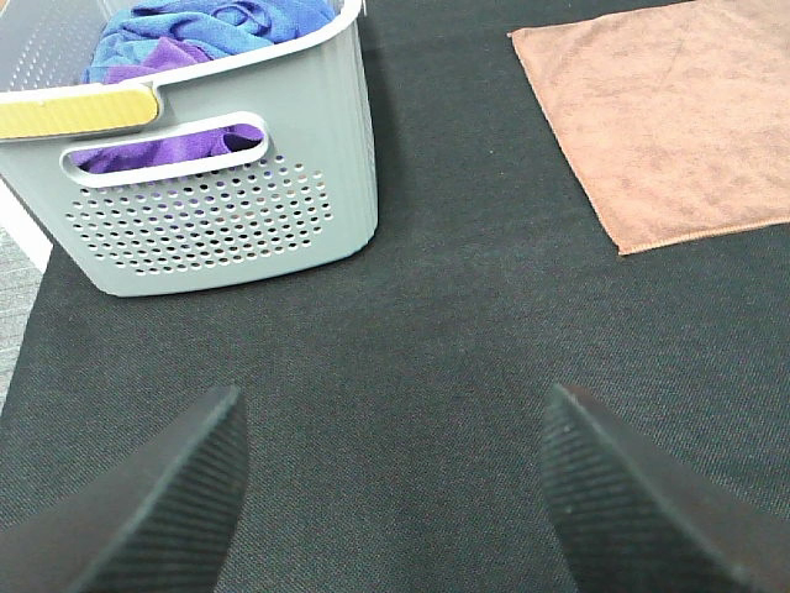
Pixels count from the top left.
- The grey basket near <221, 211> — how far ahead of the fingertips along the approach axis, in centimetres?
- 29 cm
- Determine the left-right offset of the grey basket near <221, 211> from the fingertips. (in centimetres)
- 11 cm left
